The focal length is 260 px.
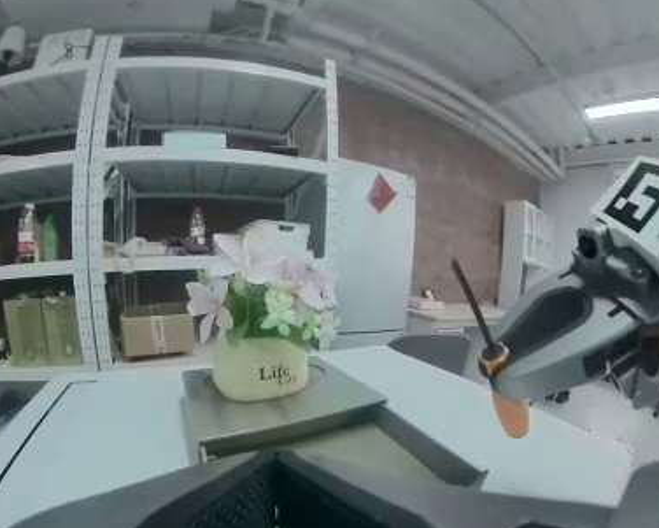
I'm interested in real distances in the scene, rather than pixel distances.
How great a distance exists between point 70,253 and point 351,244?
1566 millimetres

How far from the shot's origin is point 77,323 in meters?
0.722

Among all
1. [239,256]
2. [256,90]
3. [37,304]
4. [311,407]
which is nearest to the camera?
[239,256]

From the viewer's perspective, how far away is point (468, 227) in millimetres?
2717

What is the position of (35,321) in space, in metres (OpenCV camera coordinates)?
(-1.111, 0.158, 0.613)

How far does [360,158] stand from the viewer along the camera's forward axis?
2.094m

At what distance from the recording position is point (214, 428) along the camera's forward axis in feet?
0.667

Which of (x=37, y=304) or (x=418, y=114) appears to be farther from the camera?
(x=418, y=114)

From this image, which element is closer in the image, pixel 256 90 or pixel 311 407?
pixel 311 407

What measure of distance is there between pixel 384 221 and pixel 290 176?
20.43 inches

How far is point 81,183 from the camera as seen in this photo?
70.7 centimetres

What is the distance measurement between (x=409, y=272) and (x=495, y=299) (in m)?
2.188

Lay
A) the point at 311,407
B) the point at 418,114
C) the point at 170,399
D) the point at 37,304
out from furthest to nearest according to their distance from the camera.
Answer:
the point at 418,114, the point at 37,304, the point at 170,399, the point at 311,407

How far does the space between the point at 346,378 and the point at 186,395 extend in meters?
0.227

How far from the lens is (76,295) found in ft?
2.254

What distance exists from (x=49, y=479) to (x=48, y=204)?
1.685 meters

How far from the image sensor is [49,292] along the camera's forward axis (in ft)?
2.322

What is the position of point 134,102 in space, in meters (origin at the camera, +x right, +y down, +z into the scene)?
(-0.923, -0.893, 1.071)

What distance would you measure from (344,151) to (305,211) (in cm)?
87.6

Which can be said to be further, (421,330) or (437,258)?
(437,258)

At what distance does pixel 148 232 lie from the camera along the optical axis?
1319 millimetres

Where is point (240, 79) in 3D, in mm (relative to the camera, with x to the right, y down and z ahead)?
(-353, -860, 1095)

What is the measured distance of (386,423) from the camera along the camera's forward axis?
0.299 metres
